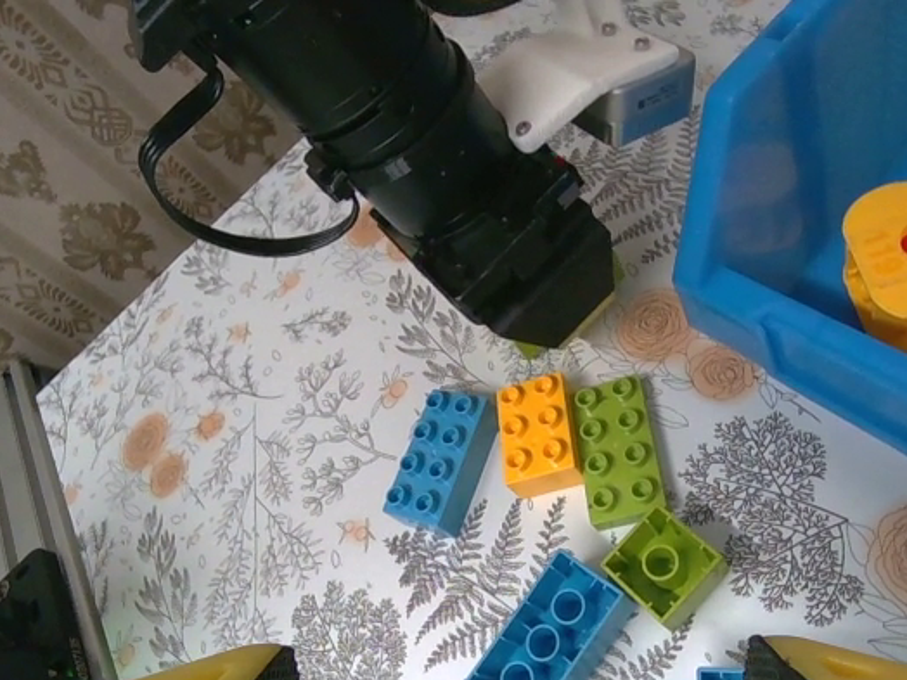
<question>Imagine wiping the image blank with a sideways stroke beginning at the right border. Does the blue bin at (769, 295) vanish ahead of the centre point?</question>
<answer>Yes</answer>
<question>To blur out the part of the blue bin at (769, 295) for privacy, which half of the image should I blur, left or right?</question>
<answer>Right</answer>
